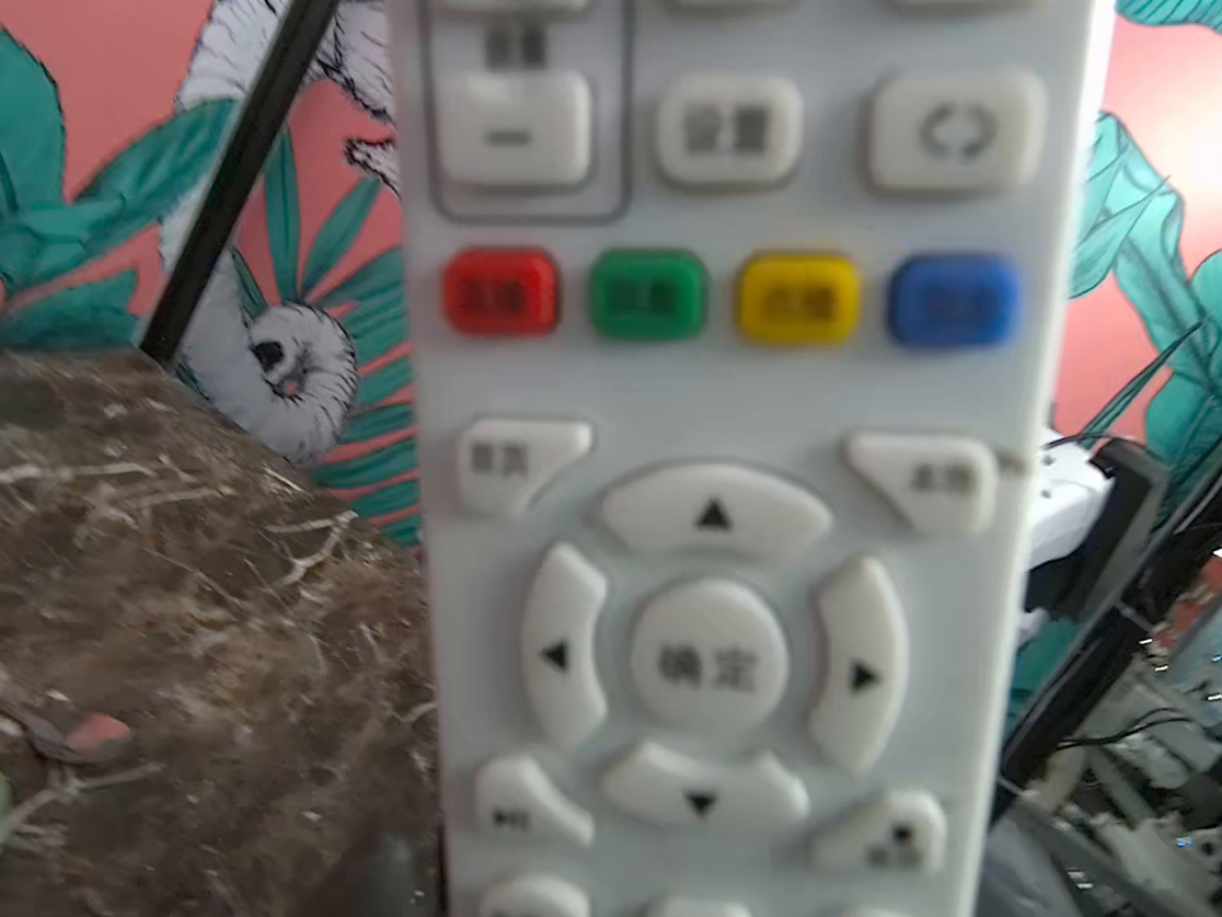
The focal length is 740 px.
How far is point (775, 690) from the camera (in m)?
0.061
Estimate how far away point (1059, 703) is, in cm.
72.4
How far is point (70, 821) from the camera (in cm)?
37.5
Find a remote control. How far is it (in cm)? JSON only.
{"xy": [748, 41], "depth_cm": 5.1}
